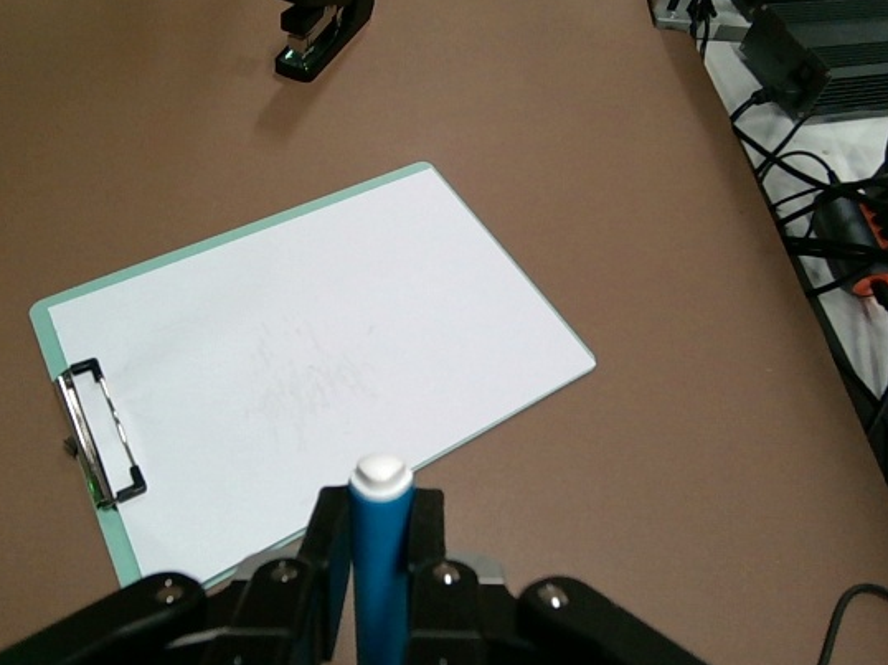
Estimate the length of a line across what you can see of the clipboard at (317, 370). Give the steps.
Actual size ≈ 30.8 cm
Edge pixels: (79, 457), (537, 291)
Apparent size = √((537 - 79)² + (457 - 291)²) = 487 px
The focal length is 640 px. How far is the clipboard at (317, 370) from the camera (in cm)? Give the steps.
Depth = focal length × actual size / apparent size = 640 × 30.8 / 487 = 40.5 cm
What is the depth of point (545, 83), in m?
0.610
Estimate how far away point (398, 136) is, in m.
0.546
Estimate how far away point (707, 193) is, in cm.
54.1
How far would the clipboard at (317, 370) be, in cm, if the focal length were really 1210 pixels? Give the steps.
Depth = focal length × actual size / apparent size = 1210 × 30.8 / 487 = 76.5 cm
